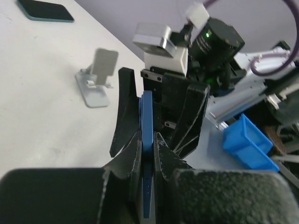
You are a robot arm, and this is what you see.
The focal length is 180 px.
Q1. Report the depth value at the blue bin at pixel (247, 142). A rough figure will do.
A1. Around 70 cm

Q2. Report the depth value at the spot at pixel (139, 77). A rough figure will do.
A2. Around 66 cm

Q3. Report the depth value at the white phone stand at pixel (95, 78). A rough figure will do.
A3. Around 45 cm

Q4. Report the depth value at the spot at pixel (171, 97). A rough figure will do.
A4. Around 24 cm

Q5. Report the depth value at the spot at pixel (226, 200). A rough figure will do.
A5. Around 3 cm

Q6. Report the depth value at the spot at pixel (207, 38). A rough figure will do.
A6. Around 24 cm

